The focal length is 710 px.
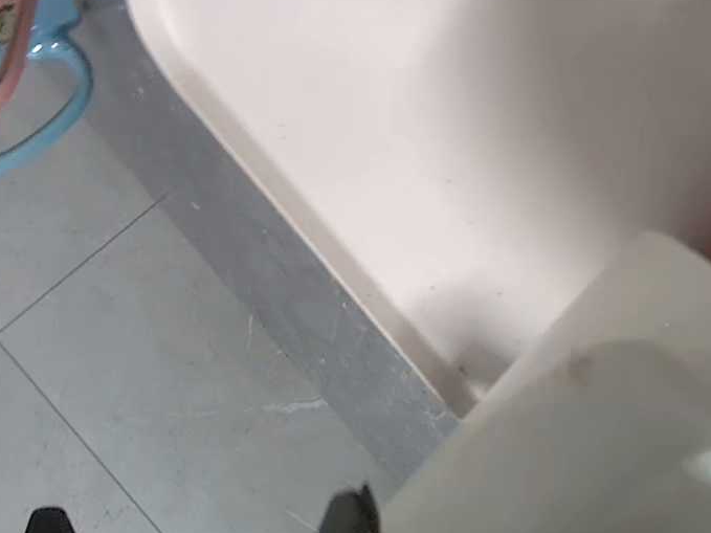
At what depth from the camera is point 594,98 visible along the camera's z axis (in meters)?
0.137

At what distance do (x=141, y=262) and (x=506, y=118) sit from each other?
2.130 ft

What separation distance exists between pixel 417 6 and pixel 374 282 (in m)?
0.173

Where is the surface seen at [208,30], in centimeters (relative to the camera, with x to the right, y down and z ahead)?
(-5.8, -8.9, 27.7)

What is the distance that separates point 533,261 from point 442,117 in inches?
1.94

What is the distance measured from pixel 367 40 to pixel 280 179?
0.446ft

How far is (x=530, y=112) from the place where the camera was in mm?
157

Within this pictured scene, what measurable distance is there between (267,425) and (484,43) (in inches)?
25.89

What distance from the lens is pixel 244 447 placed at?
76.5cm

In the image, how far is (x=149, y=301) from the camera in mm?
761

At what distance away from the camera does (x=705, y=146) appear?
12.4 cm

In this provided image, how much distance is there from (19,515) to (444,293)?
58.0cm

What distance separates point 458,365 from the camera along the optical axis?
0.322 meters

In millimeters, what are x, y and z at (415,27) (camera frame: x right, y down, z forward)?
(15, -56, 168)

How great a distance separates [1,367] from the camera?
2.382 feet

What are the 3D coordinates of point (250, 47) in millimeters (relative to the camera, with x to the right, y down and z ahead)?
(-38, -76, 256)

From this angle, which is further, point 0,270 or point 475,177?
point 0,270

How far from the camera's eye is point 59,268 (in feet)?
2.447

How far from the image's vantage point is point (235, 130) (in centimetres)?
31.7
